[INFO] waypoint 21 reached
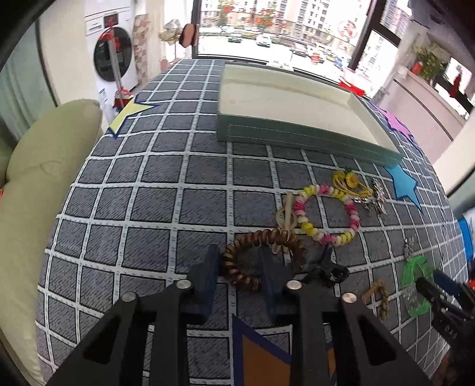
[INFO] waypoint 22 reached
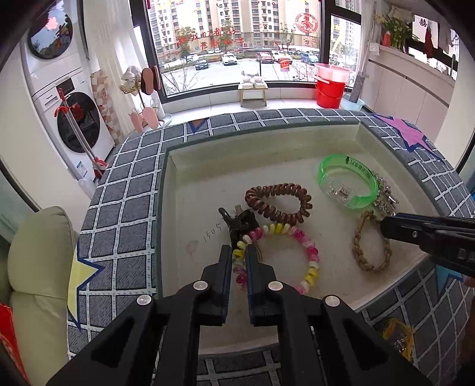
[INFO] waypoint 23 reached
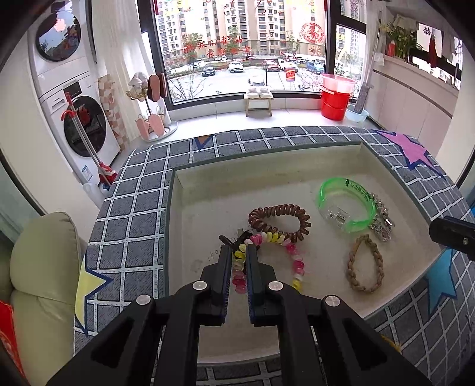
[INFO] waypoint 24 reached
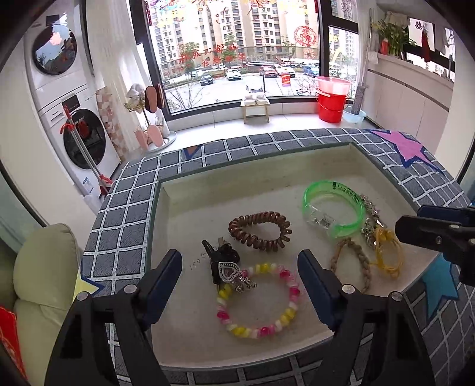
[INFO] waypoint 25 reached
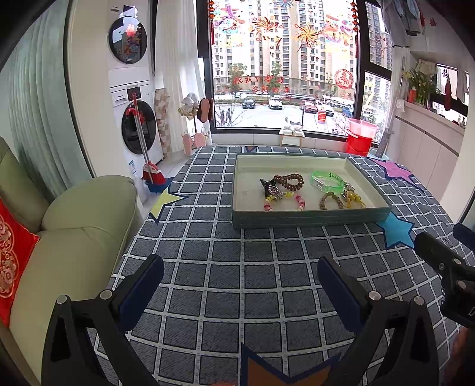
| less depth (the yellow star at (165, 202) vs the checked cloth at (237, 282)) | the checked cloth |
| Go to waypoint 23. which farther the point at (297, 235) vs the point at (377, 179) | the point at (377, 179) |
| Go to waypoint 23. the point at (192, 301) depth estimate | 71 millimetres |
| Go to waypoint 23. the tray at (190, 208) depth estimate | 212 millimetres |
